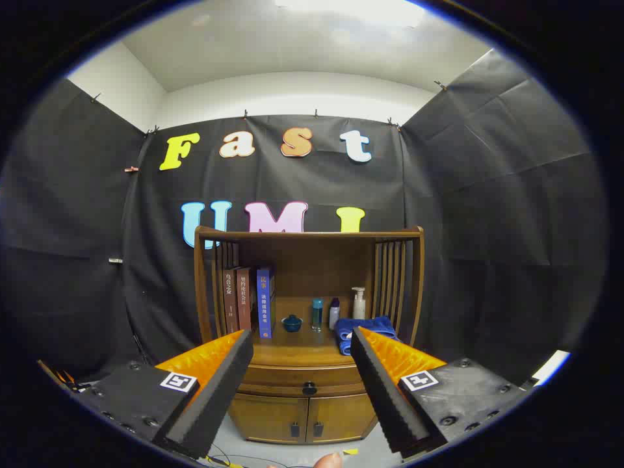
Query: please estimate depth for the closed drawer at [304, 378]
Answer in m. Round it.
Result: About 0.42 m.
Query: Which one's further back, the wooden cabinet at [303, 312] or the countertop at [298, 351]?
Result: The wooden cabinet.
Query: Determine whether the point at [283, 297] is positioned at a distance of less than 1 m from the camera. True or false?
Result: True.
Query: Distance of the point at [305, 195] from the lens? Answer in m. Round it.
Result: The depth is 1.19 m.
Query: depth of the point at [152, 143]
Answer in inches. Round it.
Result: It's roughly 45 in from the lens.
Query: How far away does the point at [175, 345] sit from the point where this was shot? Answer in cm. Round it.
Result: The point at [175, 345] sits about 96 cm away.
